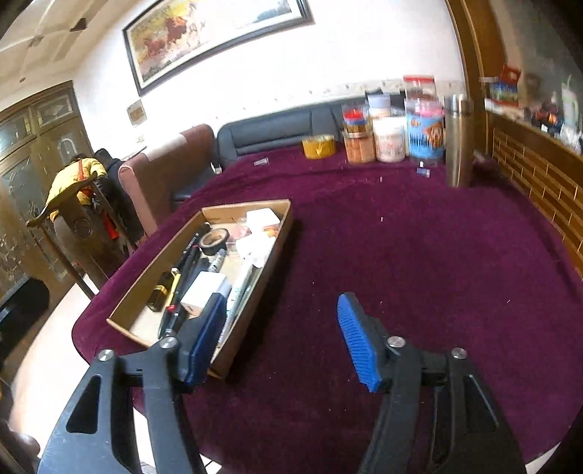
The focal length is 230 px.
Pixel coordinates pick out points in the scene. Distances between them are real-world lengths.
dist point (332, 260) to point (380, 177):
28.0 cm
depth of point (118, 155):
226.6 cm
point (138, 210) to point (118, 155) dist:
180.0 cm
